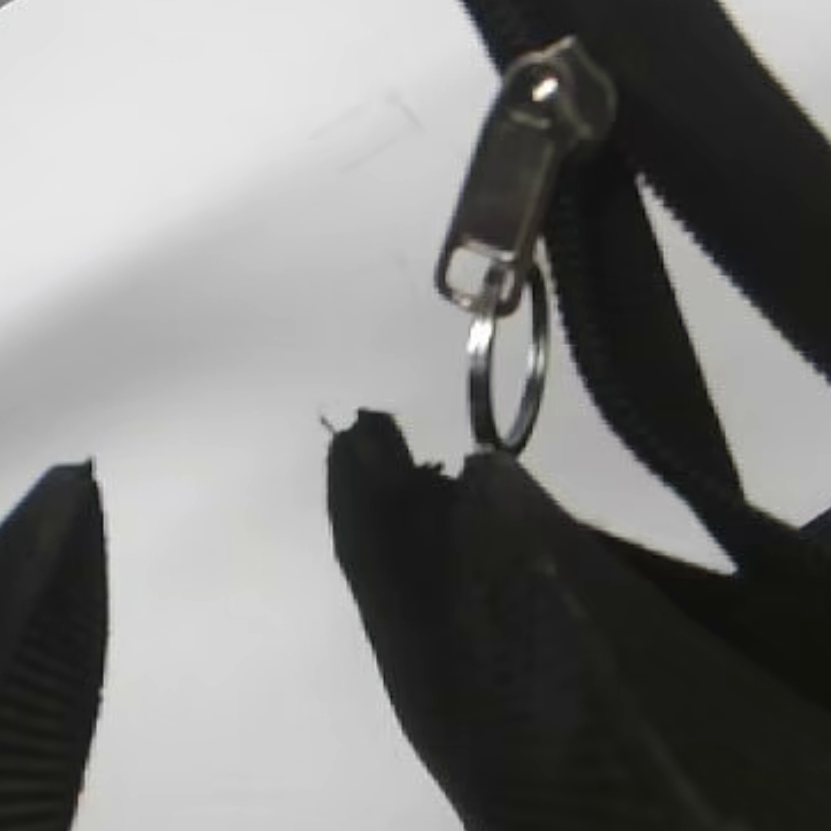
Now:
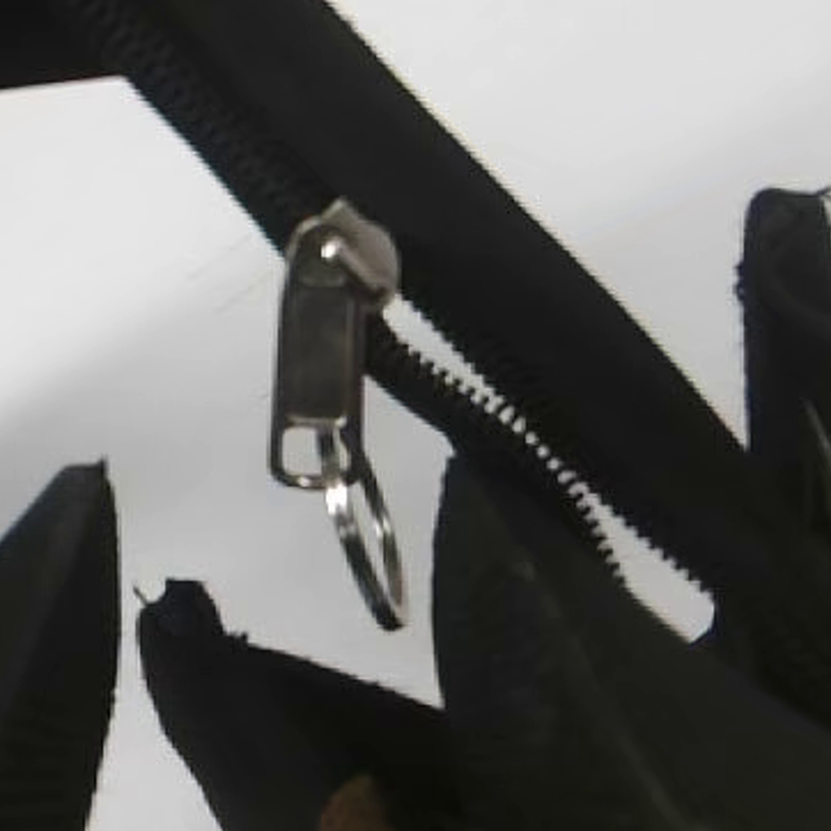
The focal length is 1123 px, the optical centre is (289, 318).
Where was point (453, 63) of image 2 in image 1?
out of view
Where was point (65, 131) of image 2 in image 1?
out of view
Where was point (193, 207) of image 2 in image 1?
[320, 65]
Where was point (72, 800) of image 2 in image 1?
on the gripper
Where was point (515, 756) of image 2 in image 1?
on the gripper
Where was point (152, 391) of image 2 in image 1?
[275, 247]
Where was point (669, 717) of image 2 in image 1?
on the gripper
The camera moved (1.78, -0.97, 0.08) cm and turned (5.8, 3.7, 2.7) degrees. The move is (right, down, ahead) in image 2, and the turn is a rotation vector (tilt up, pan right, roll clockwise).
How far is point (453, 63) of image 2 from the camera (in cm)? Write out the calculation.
Match in image 1: out of view, so can't triangulate
Estimated depth ≈ 43.9 cm
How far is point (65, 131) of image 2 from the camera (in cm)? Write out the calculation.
Match in image 1: out of view, so can't triangulate
Estimated depth ≈ 51.7 cm
